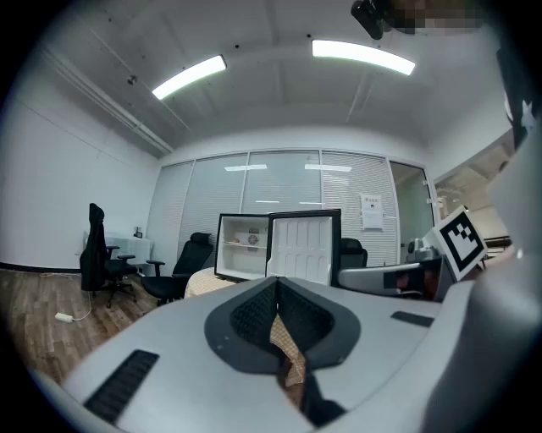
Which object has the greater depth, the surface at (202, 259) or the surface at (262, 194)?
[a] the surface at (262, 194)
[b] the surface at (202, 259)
a
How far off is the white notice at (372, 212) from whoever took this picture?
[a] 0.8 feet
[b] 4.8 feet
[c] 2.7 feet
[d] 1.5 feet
b
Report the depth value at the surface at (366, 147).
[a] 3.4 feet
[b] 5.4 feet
b
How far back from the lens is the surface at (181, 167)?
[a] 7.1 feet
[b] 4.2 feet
a
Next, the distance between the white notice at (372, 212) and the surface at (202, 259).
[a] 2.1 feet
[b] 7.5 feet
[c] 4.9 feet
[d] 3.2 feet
b
